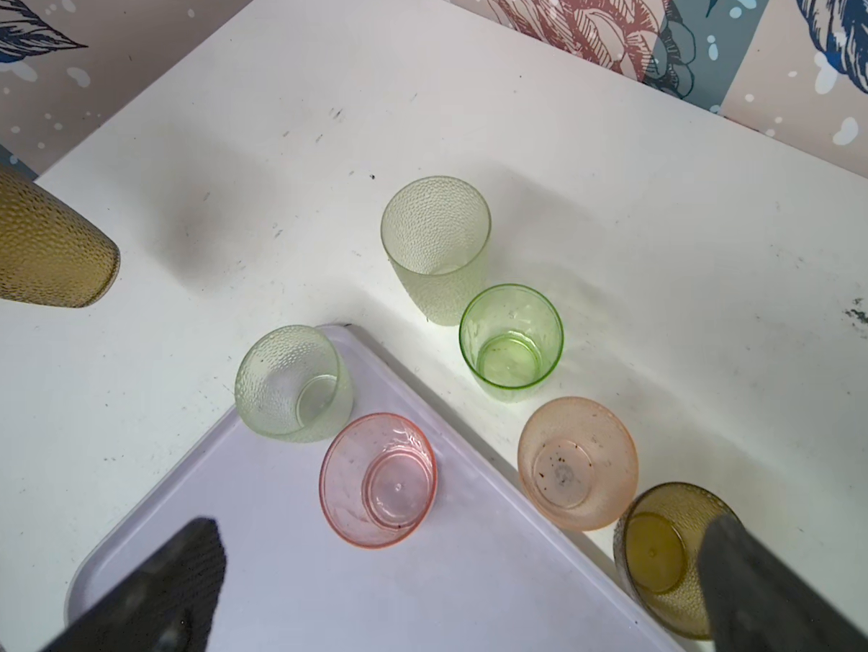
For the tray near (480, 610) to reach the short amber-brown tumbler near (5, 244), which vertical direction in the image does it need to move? up
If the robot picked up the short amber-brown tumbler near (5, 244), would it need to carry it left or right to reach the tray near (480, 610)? right
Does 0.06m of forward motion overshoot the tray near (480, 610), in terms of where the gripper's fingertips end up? No.
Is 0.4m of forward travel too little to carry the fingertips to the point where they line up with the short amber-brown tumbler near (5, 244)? No.
